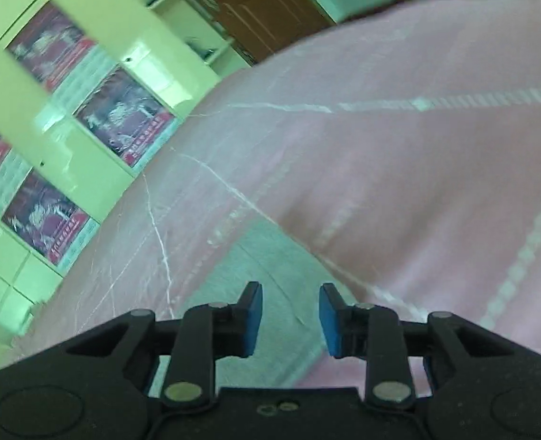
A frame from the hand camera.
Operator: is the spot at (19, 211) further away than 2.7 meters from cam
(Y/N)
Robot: N.
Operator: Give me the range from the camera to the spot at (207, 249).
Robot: 43.5 centimeters.
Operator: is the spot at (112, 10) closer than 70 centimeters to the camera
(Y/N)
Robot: N.
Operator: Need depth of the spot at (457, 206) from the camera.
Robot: 19.8 centimeters.
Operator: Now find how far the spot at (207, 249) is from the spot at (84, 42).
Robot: 184.6 centimeters.
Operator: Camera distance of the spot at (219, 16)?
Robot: 229.6 centimeters.
